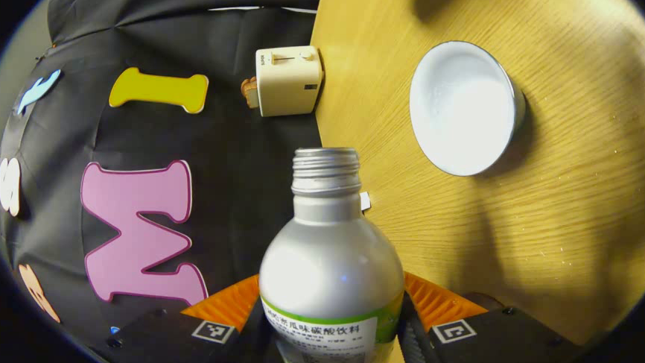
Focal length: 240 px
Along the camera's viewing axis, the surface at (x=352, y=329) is 0.073 metres out.
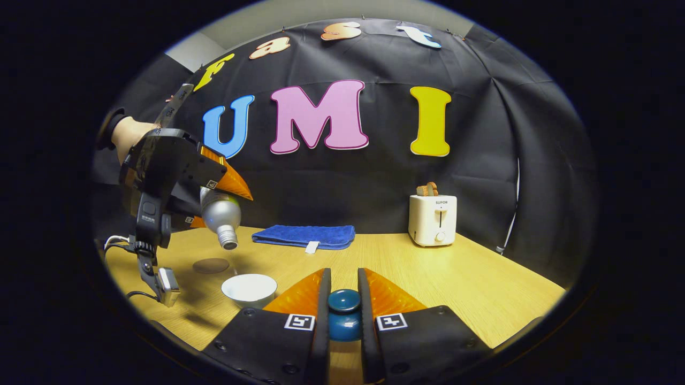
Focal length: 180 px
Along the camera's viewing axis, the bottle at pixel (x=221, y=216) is 0.204 metres out.
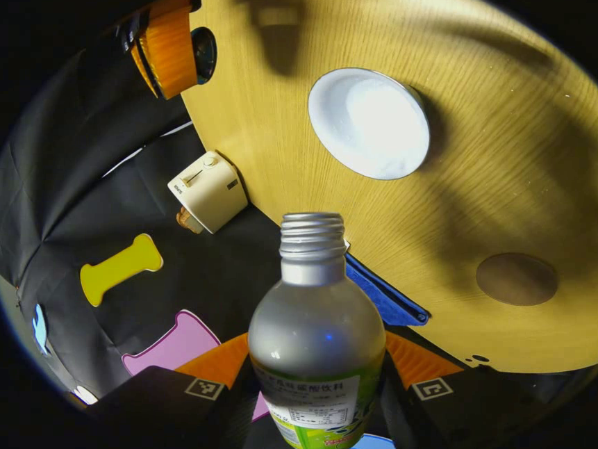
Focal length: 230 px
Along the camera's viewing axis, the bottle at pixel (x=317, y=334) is 0.071 metres out.
